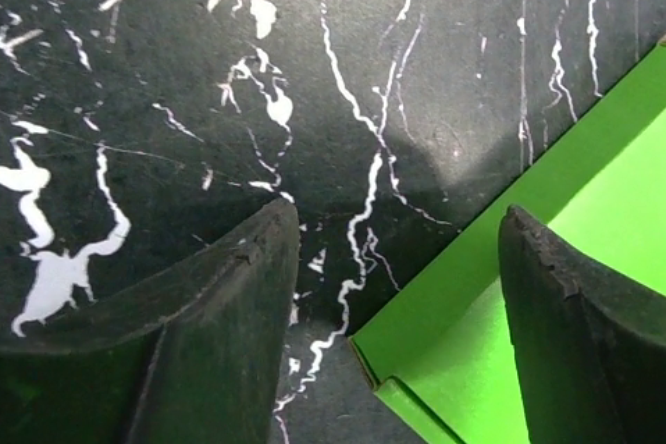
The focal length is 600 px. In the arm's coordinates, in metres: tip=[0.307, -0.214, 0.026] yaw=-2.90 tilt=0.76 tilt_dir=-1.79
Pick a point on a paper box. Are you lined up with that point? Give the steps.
Paper box: at (659, 187)
Spot straight below the gripper: (379, 199)
Gap right in the image: about 0.071 m
Gap up in the image: about 0.002 m
Image right, in the arm's axes = (cos(yaw), sin(yaw)) = (cos(-2.90), sin(-2.90)) = (-0.971, -0.239)
Image up, in the arm's axes = (-sin(yaw), cos(yaw)) = (0.239, -0.971)
Move = gap right * image right + gap up * image up = 0.071 * (-0.971, -0.239) + 0.002 * (0.239, -0.971) = (-0.068, -0.019) m
Goal = tip + move = (0.307, -0.214) + (-0.068, -0.019) = (0.239, -0.233) m
Length of the move = sqrt((-0.068)^2 + (-0.019)^2) = 0.071 m
Lined up (within 0.02 m)? 0.071 >= 0.02, so no
